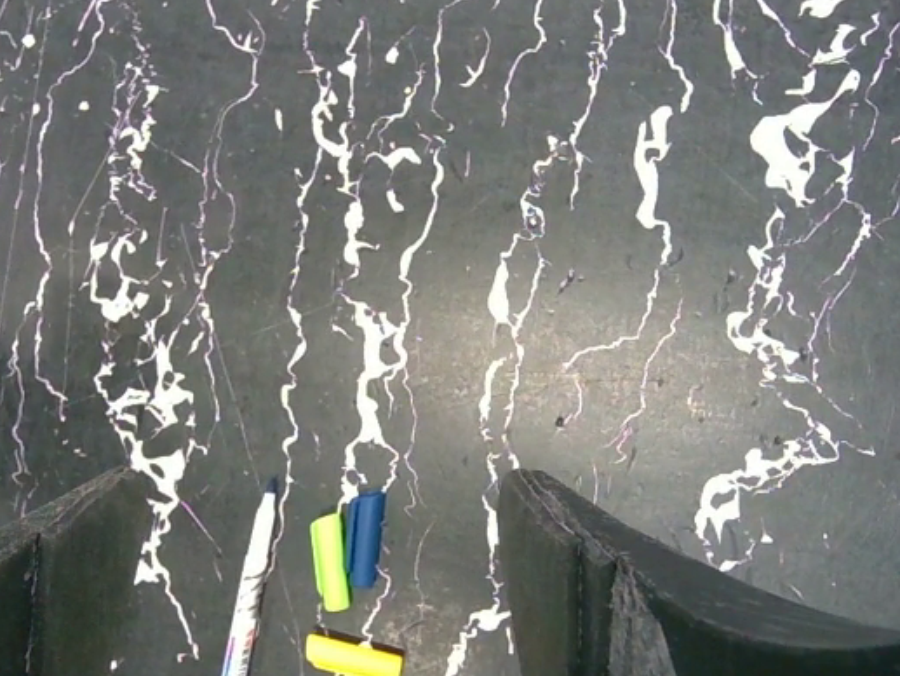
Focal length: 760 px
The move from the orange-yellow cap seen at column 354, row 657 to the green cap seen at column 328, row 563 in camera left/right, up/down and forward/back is 1.1cm to the left, 3.9cm up and 0.6cm forward.
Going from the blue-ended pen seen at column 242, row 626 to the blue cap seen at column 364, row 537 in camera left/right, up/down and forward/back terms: 5.4cm to the right, 4.2cm up and 1.1cm back.
